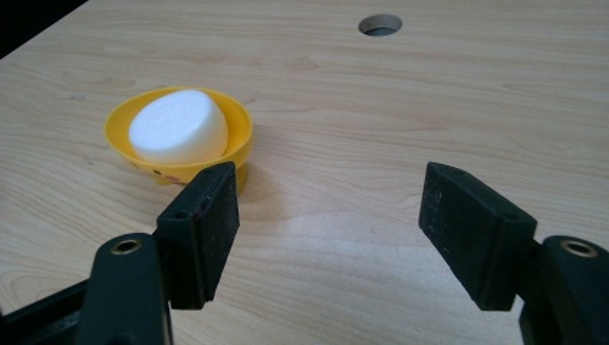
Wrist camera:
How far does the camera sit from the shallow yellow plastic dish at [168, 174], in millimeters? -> 206 millimeters
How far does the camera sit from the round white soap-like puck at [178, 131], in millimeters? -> 206 millimeters
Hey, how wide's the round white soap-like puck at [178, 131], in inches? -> 2.6 inches
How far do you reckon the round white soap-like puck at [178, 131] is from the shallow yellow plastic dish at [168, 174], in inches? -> 1.2 inches
